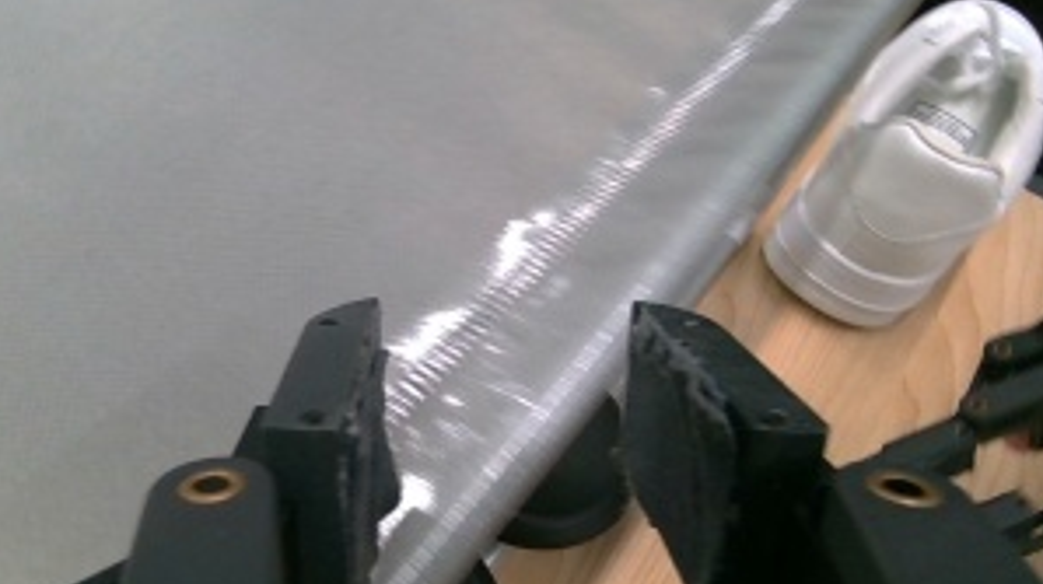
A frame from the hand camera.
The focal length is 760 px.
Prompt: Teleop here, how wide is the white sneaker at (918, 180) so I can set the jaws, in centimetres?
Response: Maybe 7.9 centimetres.

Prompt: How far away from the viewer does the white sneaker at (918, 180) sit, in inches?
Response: Close to 13.0 inches.

